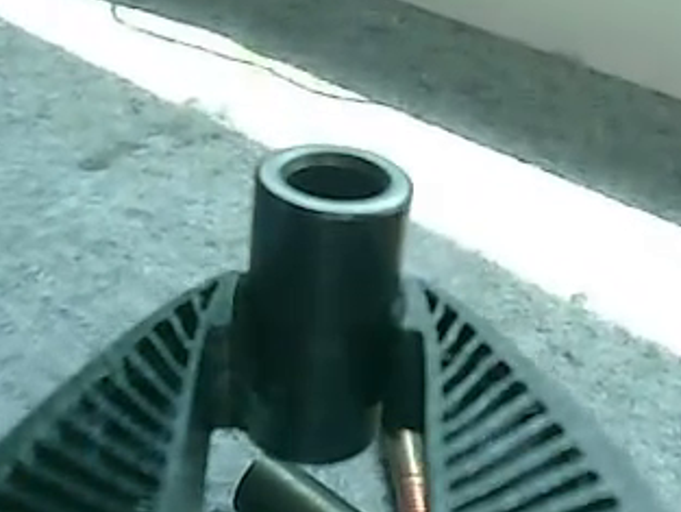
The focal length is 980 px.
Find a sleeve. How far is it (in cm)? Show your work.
Location: (325, 288)
Opposite edges: (306, 463), (337, 147)
Apparent span = sqrt((337 - 306)^2 + (463 - 147)^2) = 318 px
Real span ≈ 3.9 cm
Depth = focal length * real span / apparent span = 980 * 3.9 / 318 = 12.0 cm
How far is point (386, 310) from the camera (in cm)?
11.9
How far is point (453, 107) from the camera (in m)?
0.454
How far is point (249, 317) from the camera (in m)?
0.120
